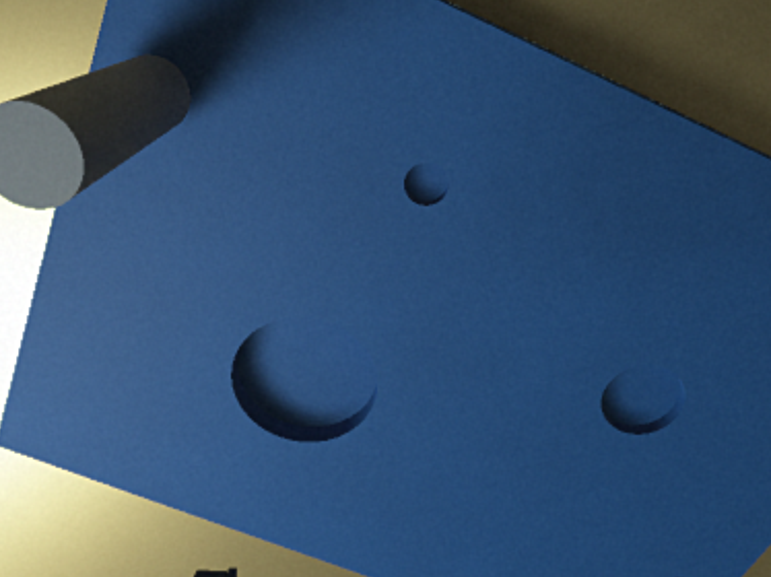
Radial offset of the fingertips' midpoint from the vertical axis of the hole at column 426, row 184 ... 2 inches
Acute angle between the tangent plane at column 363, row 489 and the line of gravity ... 90°
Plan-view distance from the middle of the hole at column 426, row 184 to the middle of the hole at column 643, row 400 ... 3 inches
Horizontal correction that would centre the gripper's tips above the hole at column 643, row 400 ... 2 inches
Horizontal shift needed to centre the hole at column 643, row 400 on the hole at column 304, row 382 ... 3 inches
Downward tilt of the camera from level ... 65°
